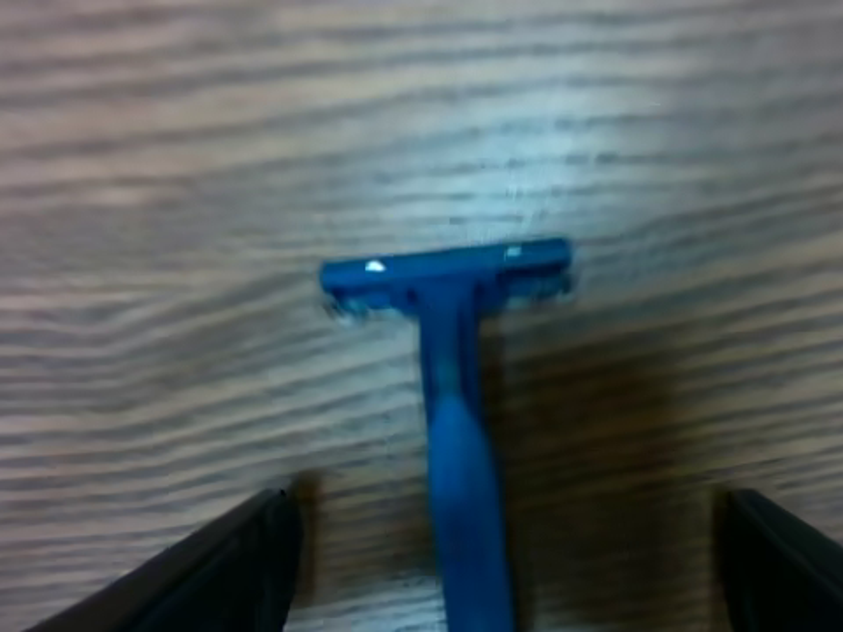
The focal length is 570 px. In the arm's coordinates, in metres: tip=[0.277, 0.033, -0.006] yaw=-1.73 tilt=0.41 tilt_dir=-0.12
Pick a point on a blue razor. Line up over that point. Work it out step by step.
Blue razor: at (448, 287)
Where the gripper would land: (499, 522)
Gap right in the picture: about -0.008 m
Gap up in the picture: about 0.039 m
Picture right, in the arm's axes = (cos(yaw), sin(yaw)) = (cos(-1.73), sin(-1.73)) = (-0.159, -0.987)
Picture up, in the arm's axes = (-sin(yaw), cos(yaw)) = (0.987, -0.159)
Move = gap right * picture right + gap up * picture up = -0.008 * (-0.159, -0.987) + 0.039 * (0.987, -0.159) = (0.040, 0.002) m
Goal = tip + move = (0.277, 0.033) + (0.040, 0.002) = (0.317, 0.035) m
Length of the move = sqrt(0.040^2 + 0.002^2) = 0.040 m
Lined up before the move (within 0.02 m)? 0.040 >= 0.02, so no
